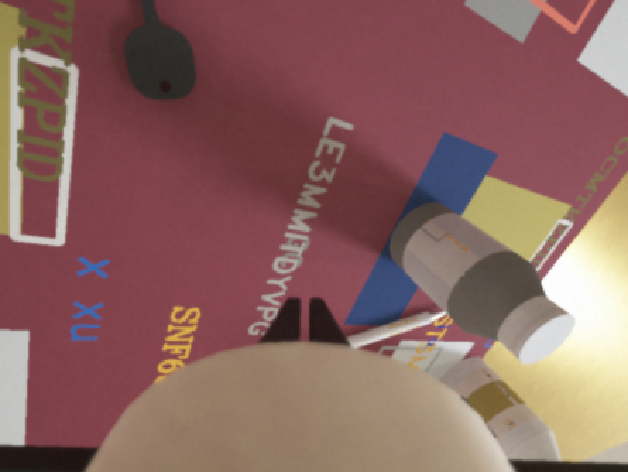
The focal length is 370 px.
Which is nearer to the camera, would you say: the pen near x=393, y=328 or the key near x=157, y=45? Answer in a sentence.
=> Of the pen near x=393, y=328 and the key near x=157, y=45, the lower depth value goes to the key.
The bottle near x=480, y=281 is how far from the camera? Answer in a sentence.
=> The bottle near x=480, y=281 has a depth from the camera of 17.8 centimetres.
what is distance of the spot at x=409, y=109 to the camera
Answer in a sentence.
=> The camera sees the spot at x=409, y=109 at a depth of 19.6 centimetres.
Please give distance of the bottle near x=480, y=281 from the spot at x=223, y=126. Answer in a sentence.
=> The real-world distance between the bottle near x=480, y=281 and the spot at x=223, y=126 is approximately 13.7 centimetres.
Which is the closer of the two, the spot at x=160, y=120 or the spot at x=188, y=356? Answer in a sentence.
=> From the camera's viewpoint, the closer of the spot at x=160, y=120 and the spot at x=188, y=356 is the spot at x=160, y=120.
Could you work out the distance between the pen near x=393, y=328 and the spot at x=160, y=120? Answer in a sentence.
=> The actual distance between the pen near x=393, y=328 and the spot at x=160, y=120 is close to 20.4 centimetres.
